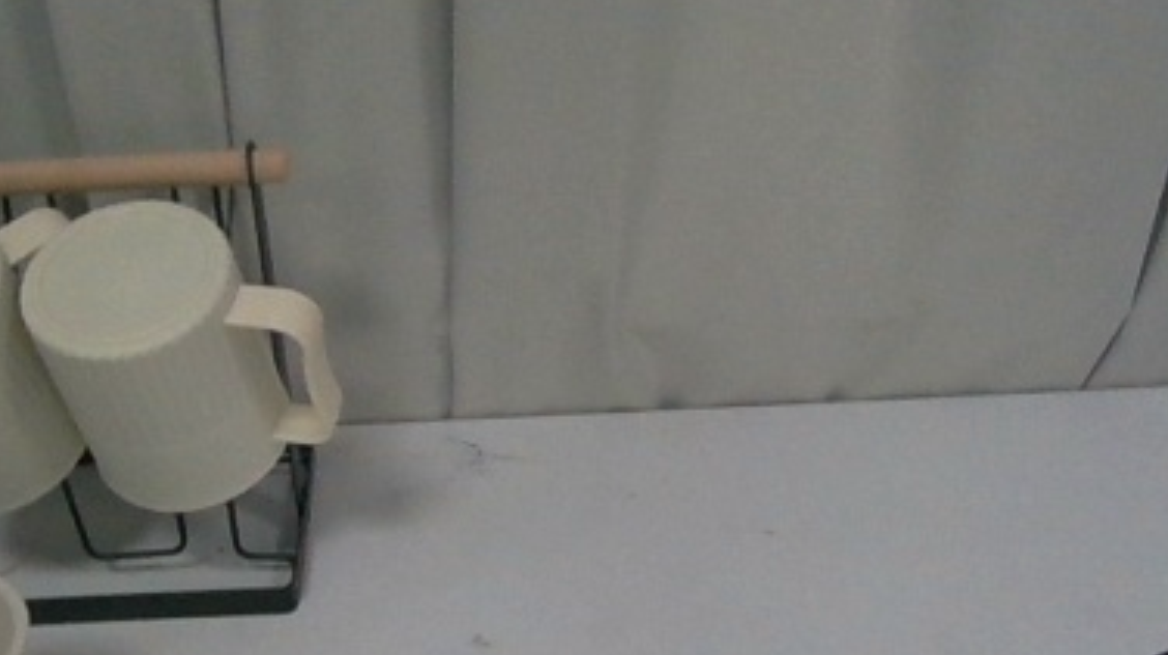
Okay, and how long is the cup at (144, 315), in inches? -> Approximately 4.6in.
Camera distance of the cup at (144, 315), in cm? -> Estimated at 41.8cm.
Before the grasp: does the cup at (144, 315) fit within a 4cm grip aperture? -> No
